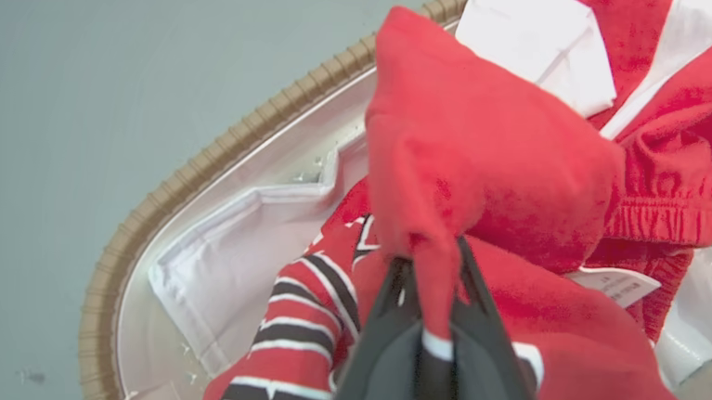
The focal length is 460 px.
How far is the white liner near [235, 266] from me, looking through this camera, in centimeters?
Close to 21 cm.
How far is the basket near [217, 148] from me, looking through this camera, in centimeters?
Close to 19 cm.
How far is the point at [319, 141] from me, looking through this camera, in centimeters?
Close to 22 cm.
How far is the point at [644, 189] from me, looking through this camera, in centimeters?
Close to 17 cm.
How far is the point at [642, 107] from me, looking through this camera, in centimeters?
Close to 17 cm.
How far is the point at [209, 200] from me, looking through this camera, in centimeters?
Close to 19 cm.
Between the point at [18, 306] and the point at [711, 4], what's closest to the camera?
The point at [711, 4] is closest.
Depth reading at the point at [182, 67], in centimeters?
Maybe 37 cm.
